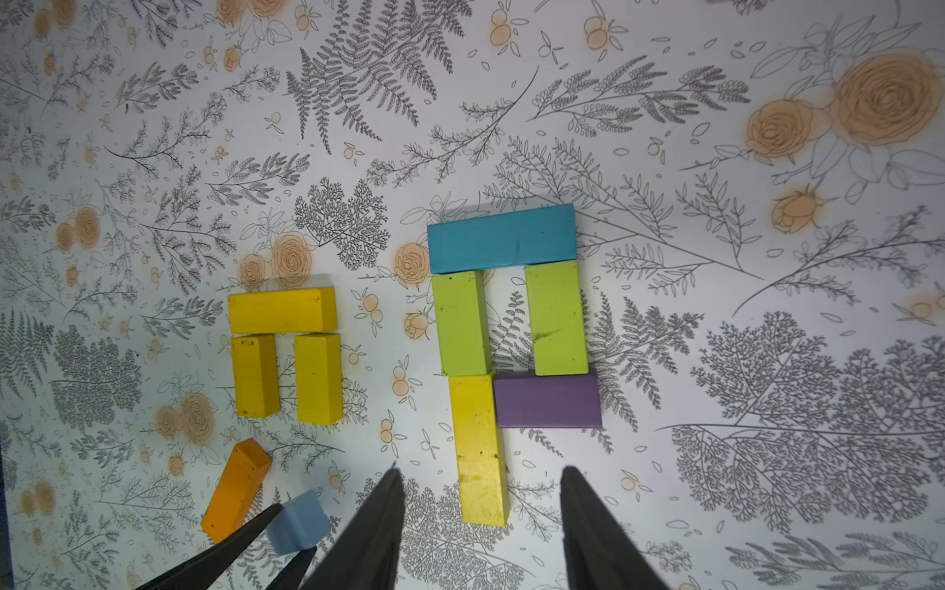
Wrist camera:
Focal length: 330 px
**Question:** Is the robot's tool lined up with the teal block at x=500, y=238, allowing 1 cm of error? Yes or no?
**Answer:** no

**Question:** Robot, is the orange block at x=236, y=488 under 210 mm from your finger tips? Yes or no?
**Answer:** no

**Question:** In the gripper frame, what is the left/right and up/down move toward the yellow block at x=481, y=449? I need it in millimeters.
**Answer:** right: 1 mm; down: 82 mm

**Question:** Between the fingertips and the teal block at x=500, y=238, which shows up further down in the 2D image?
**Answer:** the fingertips

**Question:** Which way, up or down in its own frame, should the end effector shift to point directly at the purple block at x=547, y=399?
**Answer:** down

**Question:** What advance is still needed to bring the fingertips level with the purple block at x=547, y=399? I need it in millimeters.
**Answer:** 84 mm

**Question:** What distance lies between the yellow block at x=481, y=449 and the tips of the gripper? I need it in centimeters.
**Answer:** 11.6 cm

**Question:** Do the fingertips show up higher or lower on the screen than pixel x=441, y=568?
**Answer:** higher

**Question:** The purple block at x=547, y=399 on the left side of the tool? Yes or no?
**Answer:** no

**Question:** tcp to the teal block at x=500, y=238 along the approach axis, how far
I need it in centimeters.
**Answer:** 12.5 cm

